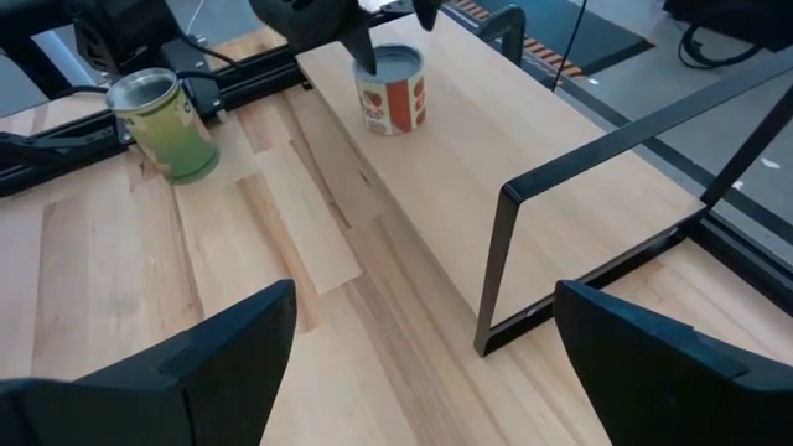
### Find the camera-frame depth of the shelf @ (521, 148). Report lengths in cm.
36 cm

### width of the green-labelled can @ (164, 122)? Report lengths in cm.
6 cm

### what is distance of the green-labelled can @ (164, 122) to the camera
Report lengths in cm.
38 cm

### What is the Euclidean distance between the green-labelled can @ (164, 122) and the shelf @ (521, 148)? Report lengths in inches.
13 in

